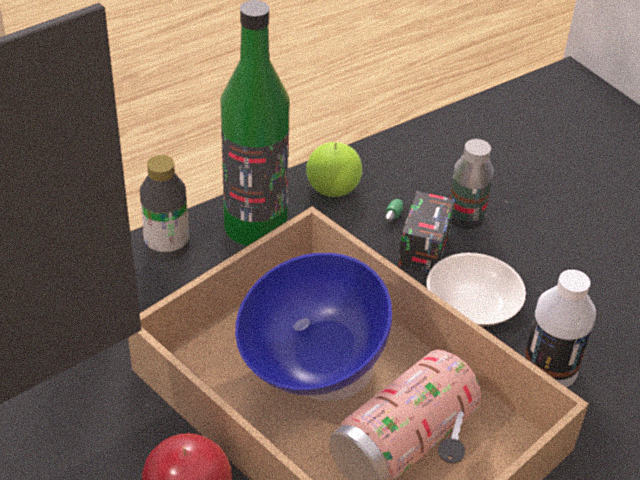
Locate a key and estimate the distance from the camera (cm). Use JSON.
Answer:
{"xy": [453, 445], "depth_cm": 103.1}

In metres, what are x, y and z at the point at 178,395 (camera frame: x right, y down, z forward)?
(-0.141, 0.155, 1.083)

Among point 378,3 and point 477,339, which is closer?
point 477,339

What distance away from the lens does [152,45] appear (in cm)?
282.2

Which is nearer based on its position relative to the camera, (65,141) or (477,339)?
(65,141)

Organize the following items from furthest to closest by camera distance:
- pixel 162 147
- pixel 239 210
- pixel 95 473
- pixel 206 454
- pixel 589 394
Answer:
pixel 162 147 > pixel 239 210 > pixel 589 394 > pixel 95 473 > pixel 206 454

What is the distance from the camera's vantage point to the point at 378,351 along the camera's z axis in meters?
1.042

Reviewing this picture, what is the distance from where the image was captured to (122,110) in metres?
2.617

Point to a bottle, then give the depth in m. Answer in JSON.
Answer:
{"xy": [164, 210], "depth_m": 1.209}

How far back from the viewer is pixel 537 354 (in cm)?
112.5

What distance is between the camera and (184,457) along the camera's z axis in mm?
976

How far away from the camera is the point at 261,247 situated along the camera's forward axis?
3.887 feet

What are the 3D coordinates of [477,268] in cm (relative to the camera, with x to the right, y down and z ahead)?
(18.2, 3.3, 125.6)

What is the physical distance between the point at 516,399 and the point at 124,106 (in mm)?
1733

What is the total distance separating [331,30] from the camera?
9.533ft

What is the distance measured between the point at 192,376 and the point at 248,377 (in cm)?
10.6

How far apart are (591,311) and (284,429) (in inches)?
12.99

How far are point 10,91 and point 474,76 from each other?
212.9 cm

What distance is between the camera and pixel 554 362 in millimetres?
1117
